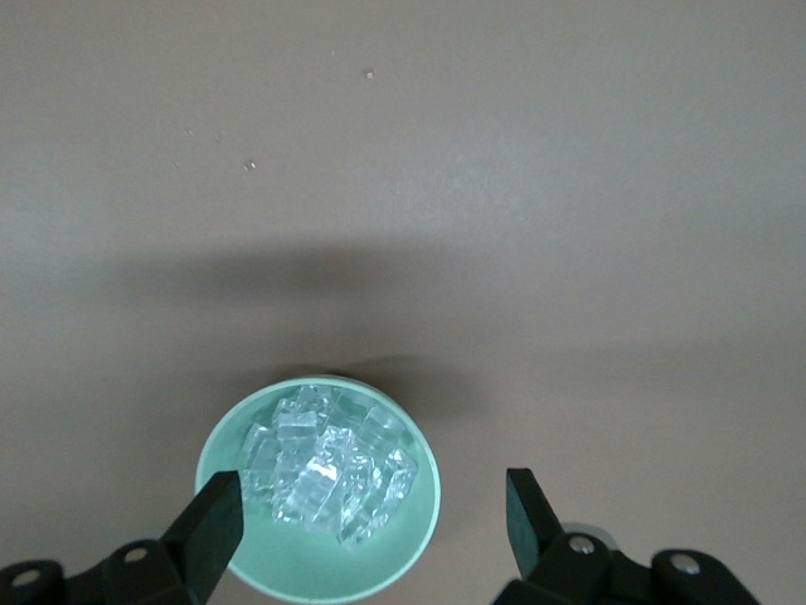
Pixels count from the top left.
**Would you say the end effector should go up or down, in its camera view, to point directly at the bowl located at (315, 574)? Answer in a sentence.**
In the camera picture, the jaws need to travel toward the bowl located at (315, 574) by going down.

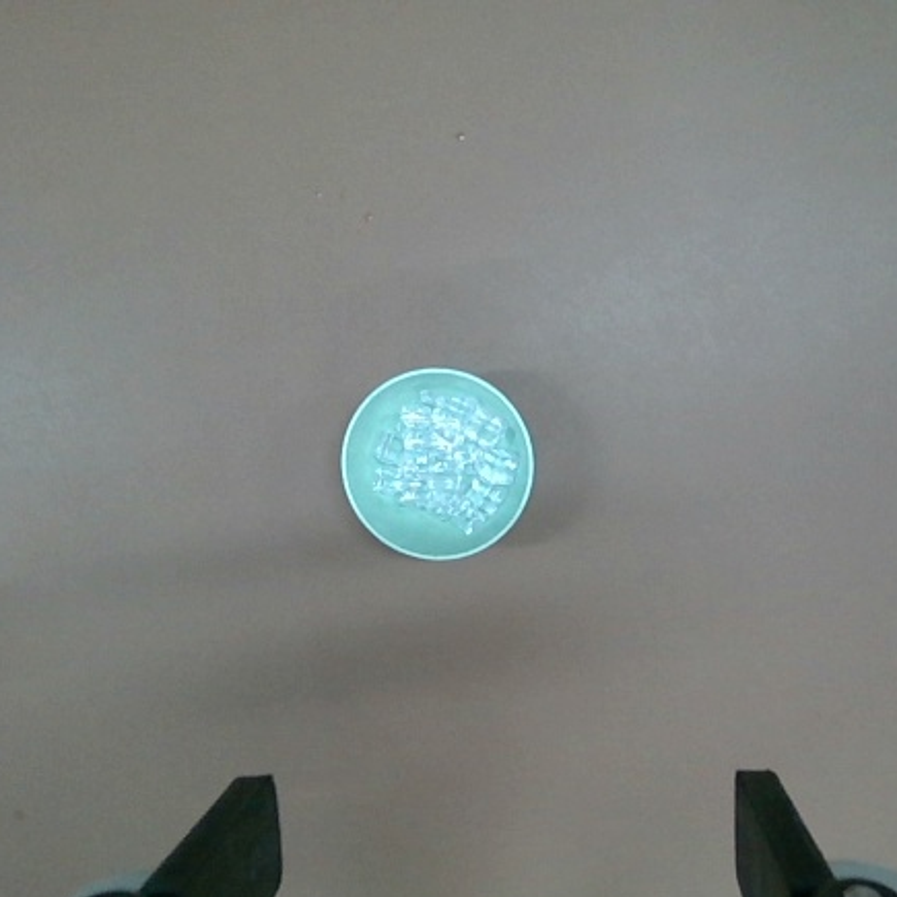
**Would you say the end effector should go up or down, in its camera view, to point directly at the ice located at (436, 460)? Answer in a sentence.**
In the camera picture, the jaws need to travel toward the ice located at (436, 460) by going up.

